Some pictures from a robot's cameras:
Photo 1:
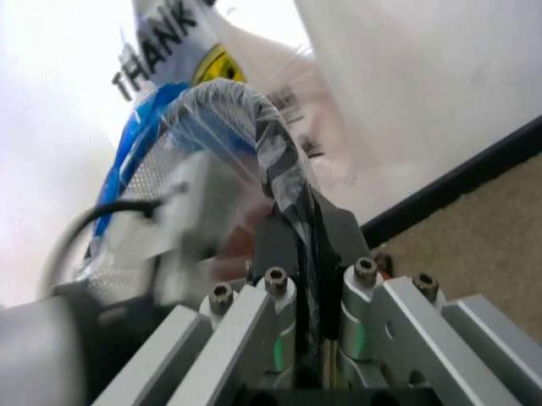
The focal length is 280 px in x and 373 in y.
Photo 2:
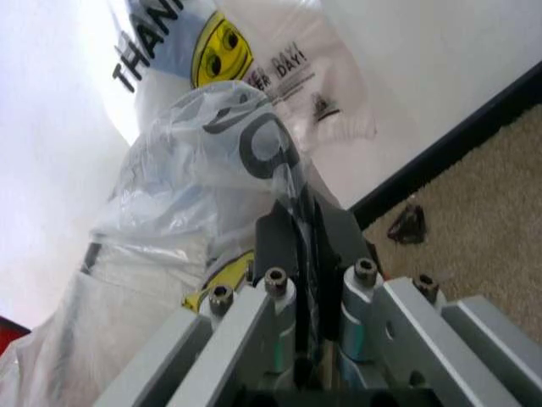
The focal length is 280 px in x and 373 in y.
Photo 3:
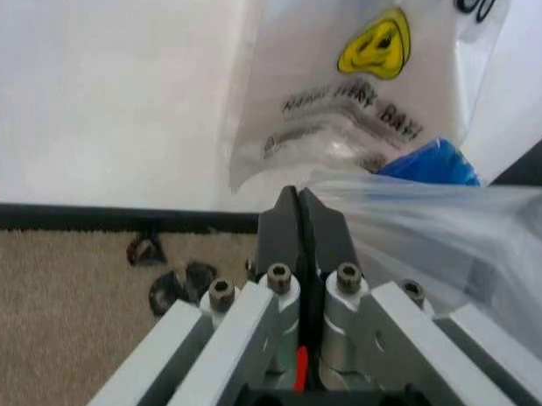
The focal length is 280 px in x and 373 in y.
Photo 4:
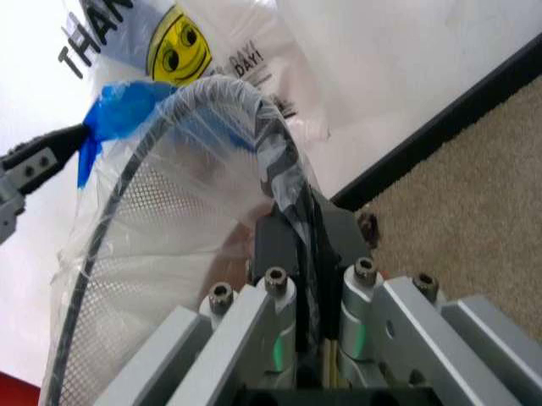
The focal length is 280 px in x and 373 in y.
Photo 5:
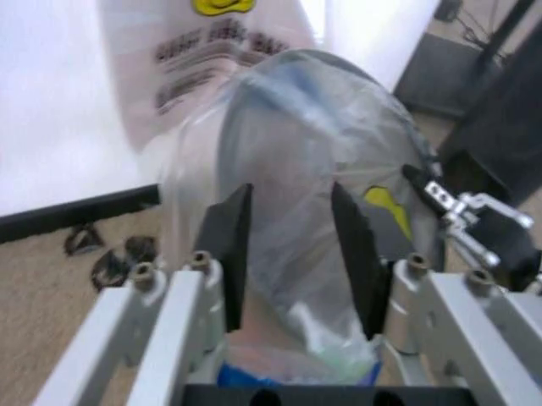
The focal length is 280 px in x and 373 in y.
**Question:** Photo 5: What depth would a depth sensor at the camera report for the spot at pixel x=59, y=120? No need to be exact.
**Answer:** roughly 401 mm

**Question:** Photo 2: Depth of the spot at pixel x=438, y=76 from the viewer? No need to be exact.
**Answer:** roughly 398 mm

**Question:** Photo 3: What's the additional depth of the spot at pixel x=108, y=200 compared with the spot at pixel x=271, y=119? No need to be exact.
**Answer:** roughly 111 mm

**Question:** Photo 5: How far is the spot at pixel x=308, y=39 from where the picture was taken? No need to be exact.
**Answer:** roughly 399 mm

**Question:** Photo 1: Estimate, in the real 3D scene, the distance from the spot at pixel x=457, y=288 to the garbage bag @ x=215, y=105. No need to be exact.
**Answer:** roughly 439 mm

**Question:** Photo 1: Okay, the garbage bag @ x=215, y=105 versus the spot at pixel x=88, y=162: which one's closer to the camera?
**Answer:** the garbage bag @ x=215, y=105

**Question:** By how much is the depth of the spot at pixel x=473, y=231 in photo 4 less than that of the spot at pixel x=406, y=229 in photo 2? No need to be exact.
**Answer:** 91 mm

